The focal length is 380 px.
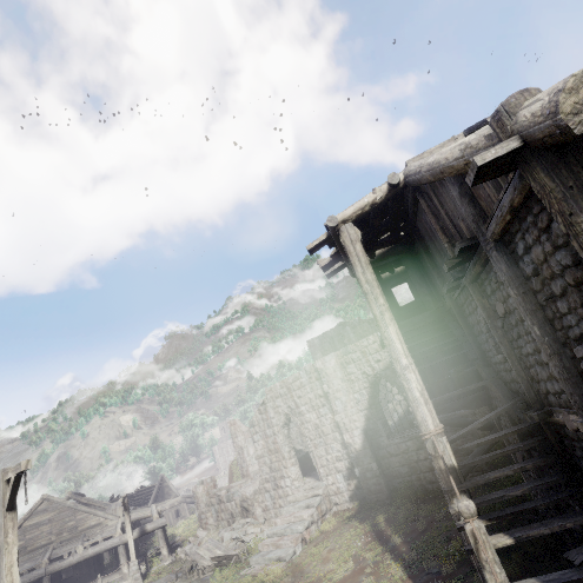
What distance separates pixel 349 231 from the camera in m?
9.49

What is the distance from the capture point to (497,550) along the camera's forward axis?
11450mm

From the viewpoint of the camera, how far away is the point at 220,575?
1847 centimetres

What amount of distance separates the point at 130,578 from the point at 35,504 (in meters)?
9.20

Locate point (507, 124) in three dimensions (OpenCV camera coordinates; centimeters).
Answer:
(234, -183, 400)

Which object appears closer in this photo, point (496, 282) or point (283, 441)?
point (496, 282)

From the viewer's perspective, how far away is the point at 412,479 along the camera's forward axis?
61.3ft

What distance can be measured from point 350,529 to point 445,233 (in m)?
15.3

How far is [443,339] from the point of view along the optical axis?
41.3 feet

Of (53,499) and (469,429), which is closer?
(469,429)

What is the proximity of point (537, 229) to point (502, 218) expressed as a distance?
64 cm

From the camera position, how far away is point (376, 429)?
1992 centimetres

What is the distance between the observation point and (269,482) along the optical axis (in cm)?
2422

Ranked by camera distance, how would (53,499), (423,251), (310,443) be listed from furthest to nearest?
(53,499) → (310,443) → (423,251)

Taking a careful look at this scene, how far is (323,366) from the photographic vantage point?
21627 millimetres

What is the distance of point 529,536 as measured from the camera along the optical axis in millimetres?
6360

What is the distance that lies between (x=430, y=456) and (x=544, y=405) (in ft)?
8.34

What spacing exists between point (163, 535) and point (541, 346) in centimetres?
2888

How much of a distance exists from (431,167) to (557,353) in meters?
3.79

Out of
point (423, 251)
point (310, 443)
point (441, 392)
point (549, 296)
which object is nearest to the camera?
point (549, 296)

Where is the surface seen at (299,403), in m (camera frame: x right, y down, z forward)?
(0.48, 6.53, 23.02)

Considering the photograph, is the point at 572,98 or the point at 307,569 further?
the point at 307,569

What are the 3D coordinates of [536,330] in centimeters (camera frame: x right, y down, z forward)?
(353, 54, 557)
